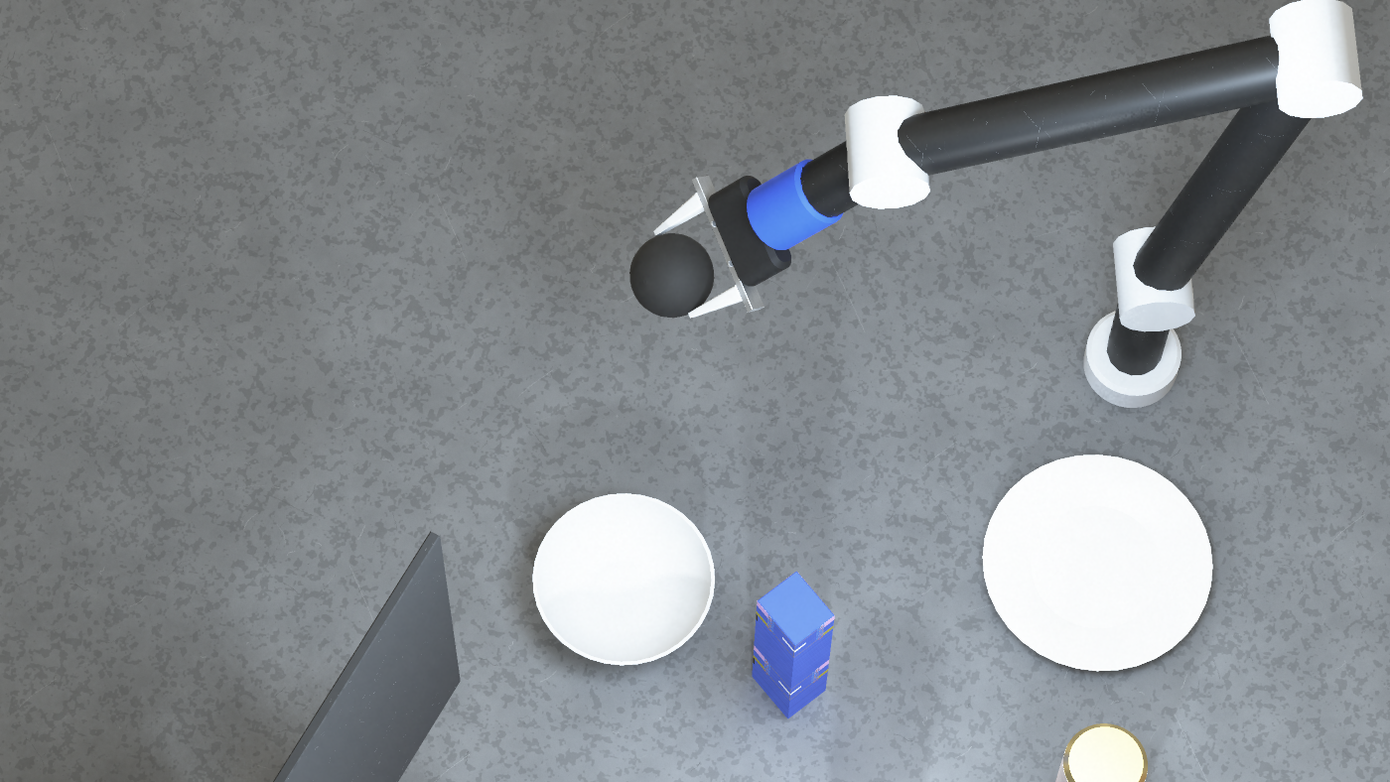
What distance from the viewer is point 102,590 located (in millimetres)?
3401

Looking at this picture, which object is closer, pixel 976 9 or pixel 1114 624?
pixel 1114 624

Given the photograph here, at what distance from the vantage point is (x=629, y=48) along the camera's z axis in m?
3.593

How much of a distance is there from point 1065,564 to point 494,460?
1.575 ft

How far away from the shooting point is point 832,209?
3.142 meters

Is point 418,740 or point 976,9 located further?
point 976,9

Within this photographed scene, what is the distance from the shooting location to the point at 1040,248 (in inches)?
138.75

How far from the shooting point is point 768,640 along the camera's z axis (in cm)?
325.2

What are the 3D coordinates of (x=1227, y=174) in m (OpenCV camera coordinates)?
(0.398, -0.162, 3.097)

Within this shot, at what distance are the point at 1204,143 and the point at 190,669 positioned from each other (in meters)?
0.974

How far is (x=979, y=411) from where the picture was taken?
136.51 inches

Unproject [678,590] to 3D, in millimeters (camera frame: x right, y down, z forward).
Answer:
(-13, 164, 3396)

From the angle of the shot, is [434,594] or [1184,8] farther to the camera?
[1184,8]

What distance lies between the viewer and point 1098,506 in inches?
135.11

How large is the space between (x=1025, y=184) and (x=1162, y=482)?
0.978 ft

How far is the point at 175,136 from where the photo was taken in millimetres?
3557

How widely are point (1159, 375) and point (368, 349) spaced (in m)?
0.661
